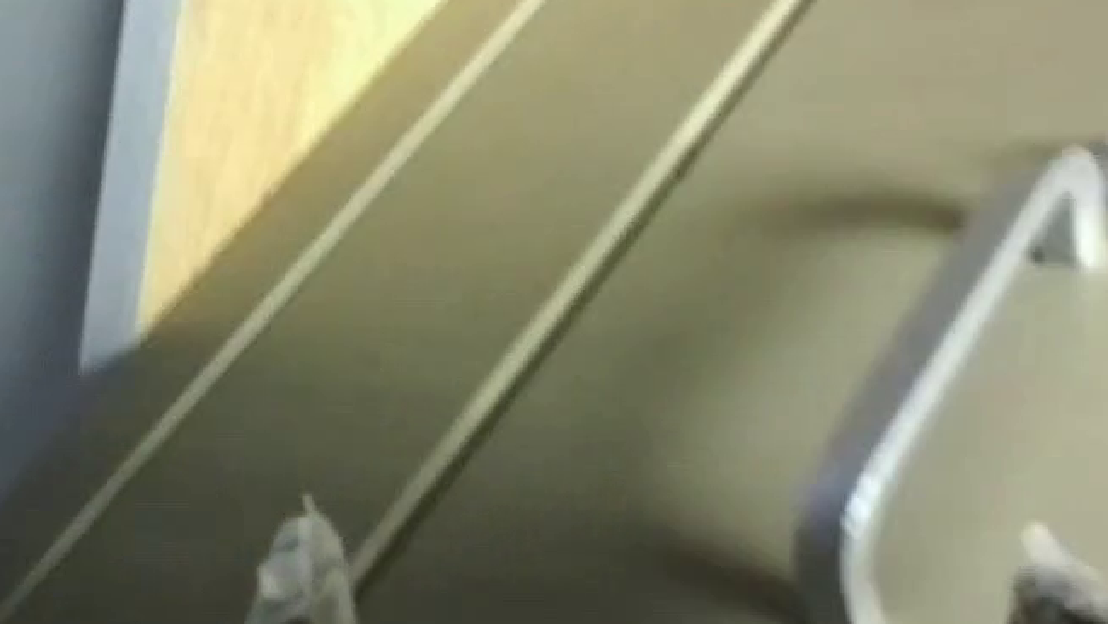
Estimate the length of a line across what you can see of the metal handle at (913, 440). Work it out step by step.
Physical span ≈ 8.9 cm
Edge pixels: (808, 617), (1092, 143)
Apparent span = √((1092 - 808)² + (617 - 143)²) = 553 px
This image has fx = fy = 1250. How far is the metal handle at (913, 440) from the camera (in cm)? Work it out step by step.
Distance = focal length × physical span / apparent span = 1250 × 8.9 / 553 = 20.1 cm
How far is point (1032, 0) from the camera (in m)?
0.259
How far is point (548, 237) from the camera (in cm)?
28.5
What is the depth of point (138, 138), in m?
0.327
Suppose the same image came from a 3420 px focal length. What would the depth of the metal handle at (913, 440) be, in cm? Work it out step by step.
Distance = focal length × physical span / apparent span = 3420 × 8.9 / 553 = 55.0 cm
